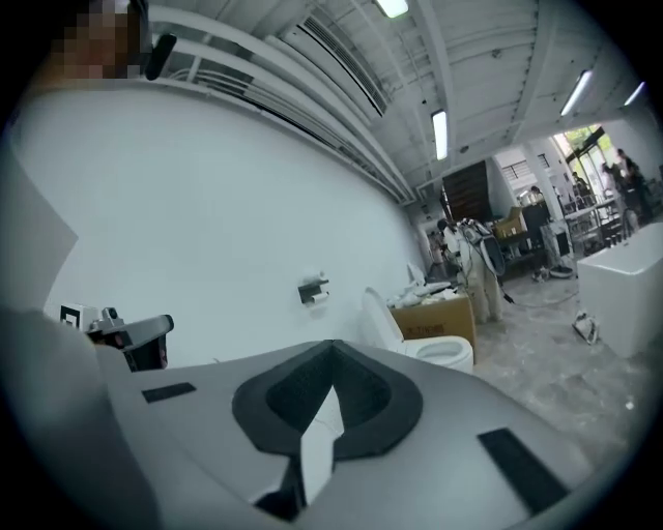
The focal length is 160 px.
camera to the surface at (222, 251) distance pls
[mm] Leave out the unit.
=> 620
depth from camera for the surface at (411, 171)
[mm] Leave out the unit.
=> 3017
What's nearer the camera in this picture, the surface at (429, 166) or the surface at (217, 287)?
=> surface at (217, 287)
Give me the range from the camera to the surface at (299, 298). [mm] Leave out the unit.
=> 869
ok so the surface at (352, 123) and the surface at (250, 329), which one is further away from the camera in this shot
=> surface at (352, 123)
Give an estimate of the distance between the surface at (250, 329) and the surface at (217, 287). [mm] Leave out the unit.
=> 235
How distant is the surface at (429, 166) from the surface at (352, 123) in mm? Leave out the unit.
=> 2502
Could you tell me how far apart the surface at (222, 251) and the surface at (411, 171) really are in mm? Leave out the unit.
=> 3867
